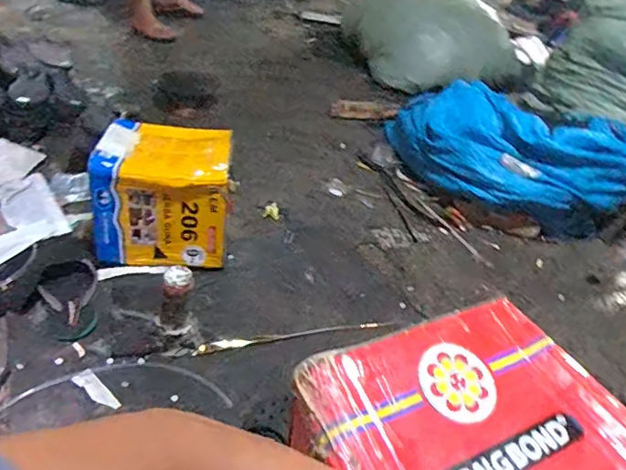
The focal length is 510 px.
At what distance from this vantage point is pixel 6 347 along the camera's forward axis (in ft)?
2.95

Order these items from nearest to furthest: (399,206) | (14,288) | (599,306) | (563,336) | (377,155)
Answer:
(14,288) → (563,336) → (599,306) → (399,206) → (377,155)

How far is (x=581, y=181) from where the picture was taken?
1280 millimetres

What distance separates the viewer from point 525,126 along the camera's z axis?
1.25 metres

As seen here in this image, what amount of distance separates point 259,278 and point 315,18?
2.02 meters

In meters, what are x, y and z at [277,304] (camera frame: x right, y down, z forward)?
(-0.077, 0.150, 1.099)

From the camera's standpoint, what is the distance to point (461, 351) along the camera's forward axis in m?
0.43

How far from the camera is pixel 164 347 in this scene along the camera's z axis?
0.92 meters

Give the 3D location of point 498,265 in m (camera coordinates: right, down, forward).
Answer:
(0.467, 0.077, 1.287)

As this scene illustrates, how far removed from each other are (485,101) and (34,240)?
1.12 metres

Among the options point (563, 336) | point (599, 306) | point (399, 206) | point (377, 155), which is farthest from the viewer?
point (377, 155)

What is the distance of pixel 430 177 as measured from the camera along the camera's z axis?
4.668ft

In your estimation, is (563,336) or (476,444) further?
(563,336)

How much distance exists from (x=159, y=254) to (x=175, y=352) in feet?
0.73

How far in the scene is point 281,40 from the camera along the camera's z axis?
2.67 meters

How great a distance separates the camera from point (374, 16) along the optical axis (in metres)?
2.04

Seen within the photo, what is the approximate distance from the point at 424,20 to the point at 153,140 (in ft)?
4.47

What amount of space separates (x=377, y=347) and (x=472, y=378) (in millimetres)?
82

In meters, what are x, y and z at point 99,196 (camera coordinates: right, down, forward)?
(-0.397, -0.072, 0.950)

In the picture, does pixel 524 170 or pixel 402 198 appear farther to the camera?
pixel 402 198

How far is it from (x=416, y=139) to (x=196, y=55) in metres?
1.15

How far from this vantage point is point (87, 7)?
8.152ft

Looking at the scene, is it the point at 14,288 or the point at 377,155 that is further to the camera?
the point at 377,155
